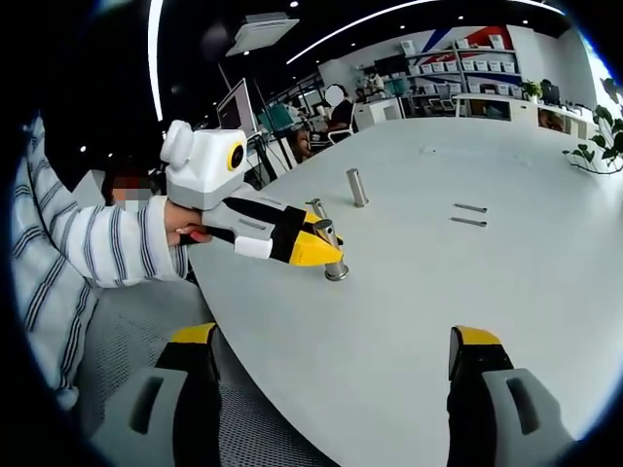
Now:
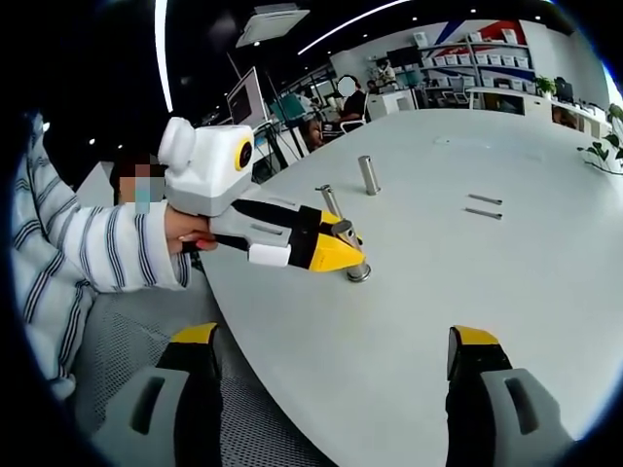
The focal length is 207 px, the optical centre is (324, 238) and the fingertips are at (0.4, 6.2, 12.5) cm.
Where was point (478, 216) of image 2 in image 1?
[463, 224]
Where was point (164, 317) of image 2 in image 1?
[161, 321]
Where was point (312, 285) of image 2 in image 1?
[295, 282]
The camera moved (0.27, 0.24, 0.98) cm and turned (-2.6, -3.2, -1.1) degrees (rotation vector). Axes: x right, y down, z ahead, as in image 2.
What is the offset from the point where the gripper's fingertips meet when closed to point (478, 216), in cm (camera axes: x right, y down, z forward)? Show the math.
In image 1: (463, 224)
Lens distortion: too large to triangulate
Depth: about 20.7 cm
Right of the camera: about 19.5 cm
Down from the camera: about -2.8 cm
Offset = (right, down, depth) - fingertips = (19.5, -2.8, 20.7) - (0.4, 6.2, 12.5) = (19.1, -9.0, 8.2) cm
Between the fingers? no
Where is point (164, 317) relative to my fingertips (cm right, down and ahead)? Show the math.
In image 1: (161, 321)
Lens distortion: too large to triangulate
Depth: about 19.7 cm
Right of the camera: about -20.9 cm
Down from the camera: about 10.4 cm
Offset = (right, down, depth) - fingertips = (-20.9, 10.4, 19.7) - (0.4, 6.2, 12.5) = (-21.3, 4.2, 7.2) cm
Between the fingers? no
